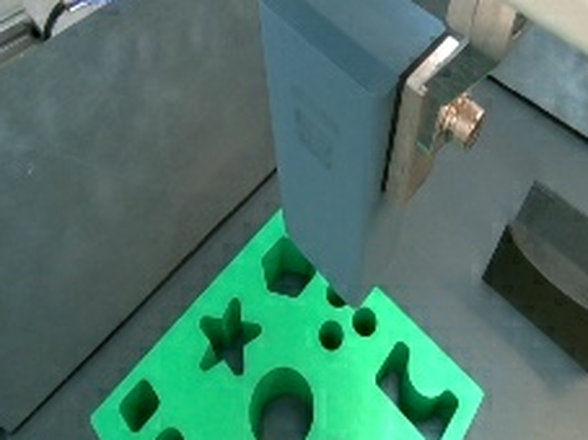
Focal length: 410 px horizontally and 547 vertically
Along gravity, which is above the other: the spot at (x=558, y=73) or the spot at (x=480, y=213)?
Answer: spot at (x=558, y=73)
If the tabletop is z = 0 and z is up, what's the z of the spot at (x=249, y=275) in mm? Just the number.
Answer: 50
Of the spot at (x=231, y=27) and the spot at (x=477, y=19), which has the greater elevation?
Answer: spot at (x=477, y=19)
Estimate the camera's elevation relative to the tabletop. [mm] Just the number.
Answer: 382
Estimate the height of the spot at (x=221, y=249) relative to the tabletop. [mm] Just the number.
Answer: 0
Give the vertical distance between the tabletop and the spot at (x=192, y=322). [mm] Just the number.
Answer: 50
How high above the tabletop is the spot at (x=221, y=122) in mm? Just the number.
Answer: 68
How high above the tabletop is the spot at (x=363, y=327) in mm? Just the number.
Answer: 18
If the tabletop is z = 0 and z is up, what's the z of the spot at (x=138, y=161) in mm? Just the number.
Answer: 84
